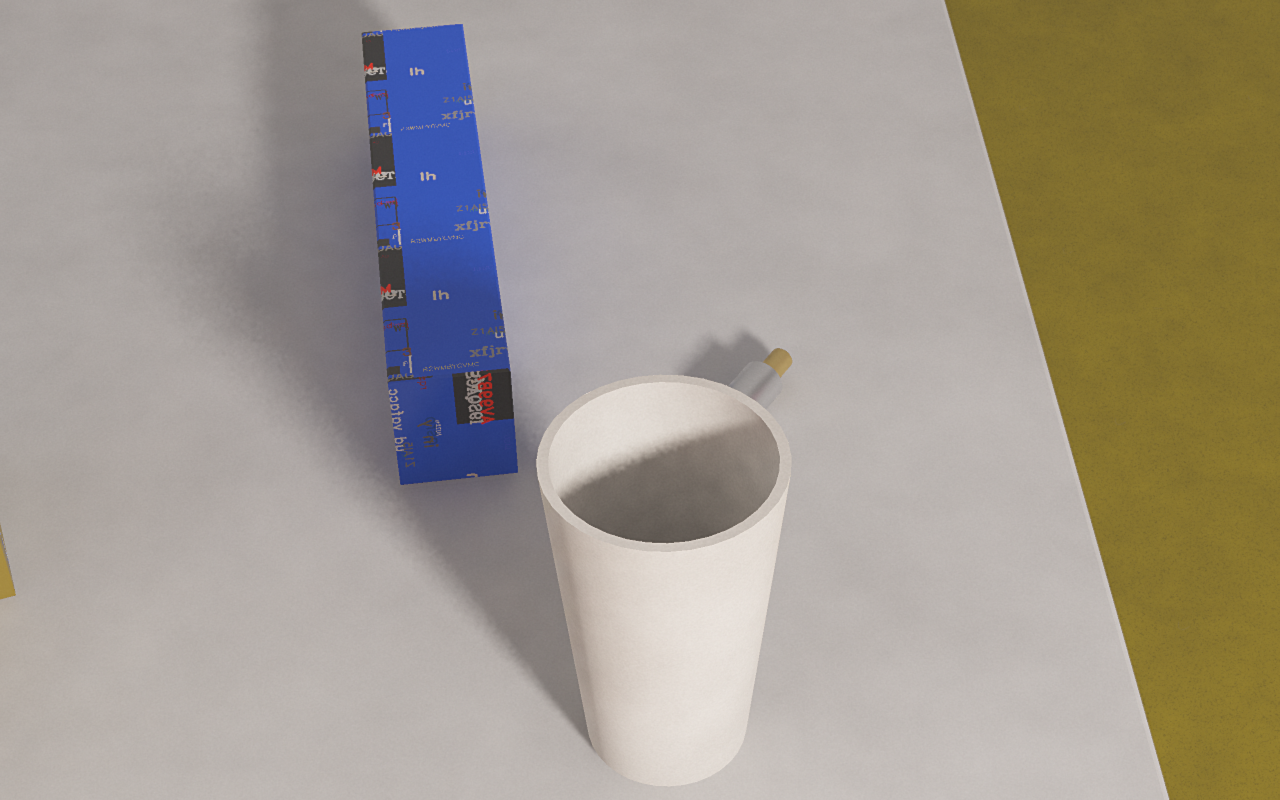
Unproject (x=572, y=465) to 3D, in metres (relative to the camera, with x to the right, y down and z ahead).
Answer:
(-0.018, 0.018, 0.594)

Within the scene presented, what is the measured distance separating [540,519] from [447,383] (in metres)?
0.054

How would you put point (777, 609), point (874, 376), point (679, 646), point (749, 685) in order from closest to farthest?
point (679, 646) < point (749, 685) < point (777, 609) < point (874, 376)

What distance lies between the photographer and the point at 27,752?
64.0 centimetres

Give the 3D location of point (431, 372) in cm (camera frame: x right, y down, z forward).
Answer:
(-6.5, -0.9, 69.0)

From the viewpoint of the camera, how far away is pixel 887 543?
2.284 ft

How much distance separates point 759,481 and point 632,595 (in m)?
0.054

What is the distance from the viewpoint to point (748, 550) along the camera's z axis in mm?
560

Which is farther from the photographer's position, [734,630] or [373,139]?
[373,139]

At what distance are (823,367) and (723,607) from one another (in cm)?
20.2

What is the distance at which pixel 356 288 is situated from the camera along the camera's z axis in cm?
79.4

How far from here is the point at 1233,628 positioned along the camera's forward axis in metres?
1.773

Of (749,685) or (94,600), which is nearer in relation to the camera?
(749,685)

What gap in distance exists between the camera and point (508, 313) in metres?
0.782

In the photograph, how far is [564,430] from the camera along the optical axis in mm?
585

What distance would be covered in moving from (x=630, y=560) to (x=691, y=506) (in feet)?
0.228

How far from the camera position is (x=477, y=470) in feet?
2.356

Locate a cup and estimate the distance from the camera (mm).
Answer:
(665, 601), 563 mm
